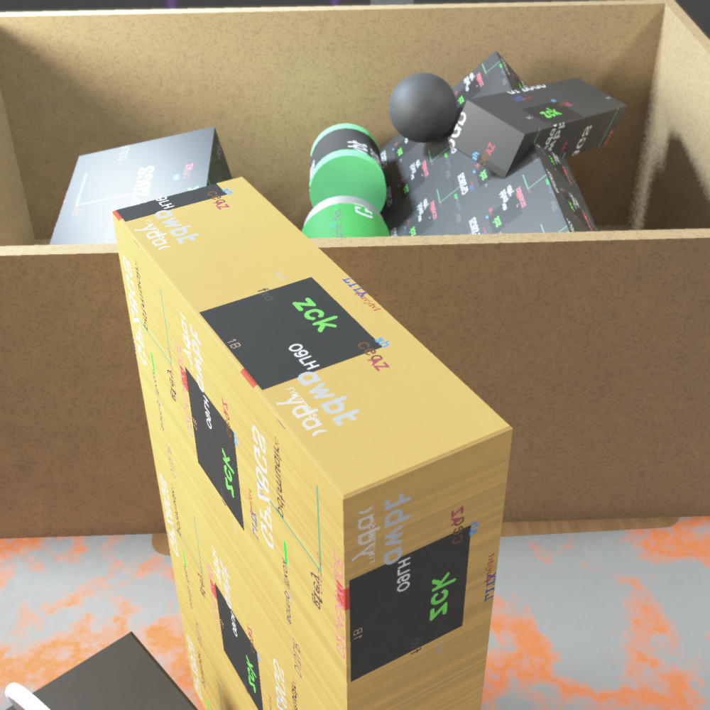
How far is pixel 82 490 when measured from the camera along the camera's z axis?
0.656 meters

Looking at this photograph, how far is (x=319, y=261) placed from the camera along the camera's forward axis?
14.40 inches

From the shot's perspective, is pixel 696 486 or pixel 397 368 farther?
pixel 696 486

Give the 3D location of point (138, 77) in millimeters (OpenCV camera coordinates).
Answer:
(-191, -244, 894)

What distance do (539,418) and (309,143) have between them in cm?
41.5

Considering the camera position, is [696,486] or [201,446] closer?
[201,446]

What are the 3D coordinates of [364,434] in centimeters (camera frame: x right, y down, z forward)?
(0.3, 2.3, 29.1)

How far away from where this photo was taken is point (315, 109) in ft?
3.011

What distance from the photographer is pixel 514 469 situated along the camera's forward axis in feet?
2.161

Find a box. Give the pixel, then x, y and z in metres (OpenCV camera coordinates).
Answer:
(537, 121), at (0.131, -0.168, 0.728)

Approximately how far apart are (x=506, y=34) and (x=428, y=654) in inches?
26.48

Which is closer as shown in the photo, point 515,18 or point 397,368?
point 397,368

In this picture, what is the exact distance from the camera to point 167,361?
0.394 meters

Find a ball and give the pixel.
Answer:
(422,107)

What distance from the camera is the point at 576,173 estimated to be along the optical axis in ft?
3.170

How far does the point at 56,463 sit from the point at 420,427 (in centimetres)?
40.8

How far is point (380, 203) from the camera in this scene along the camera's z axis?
0.801 m

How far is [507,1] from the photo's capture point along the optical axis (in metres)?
4.007

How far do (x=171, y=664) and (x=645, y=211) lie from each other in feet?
1.966
